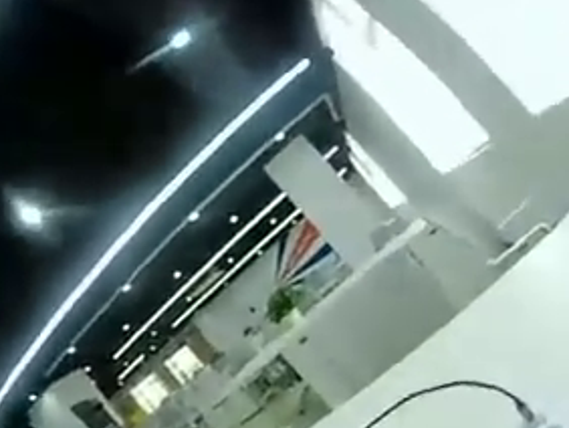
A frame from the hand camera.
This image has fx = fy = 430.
### Work out how far the spot at <271, 378> is from the camera's viewpoint. Use m. Leave out the unit.
4.28

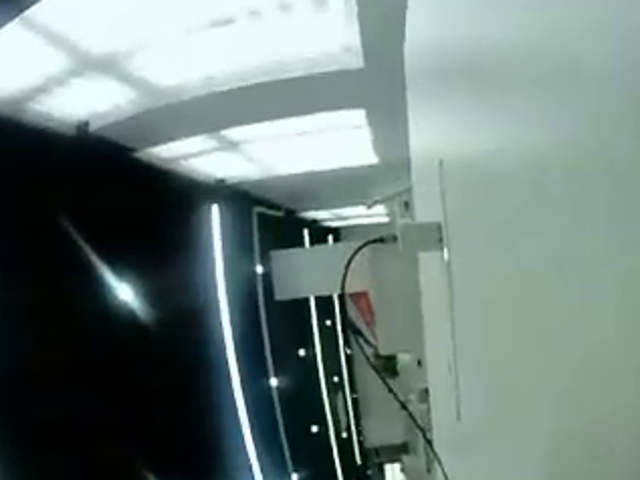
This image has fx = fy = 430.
### Work out how far the spot at <110, 289> is from the camera's viewpoint. Use m. Leave out the unit.
2.93

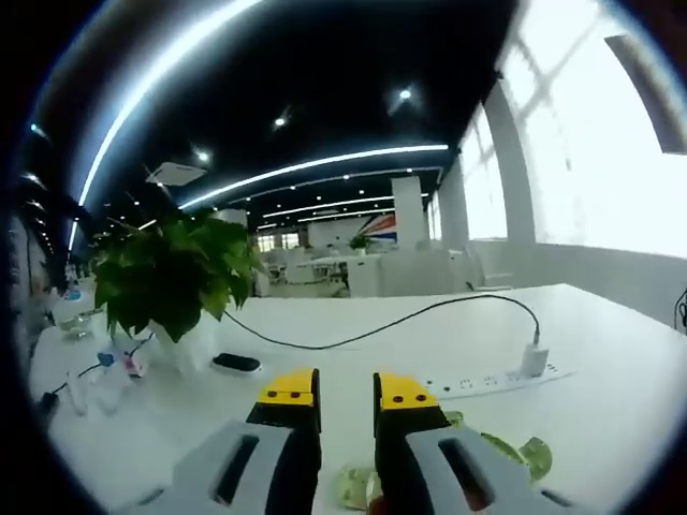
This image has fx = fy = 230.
### Work out how far the spot at <500, 223> is from the camera's viewpoint. Use m. Leave out the unit.
2.34

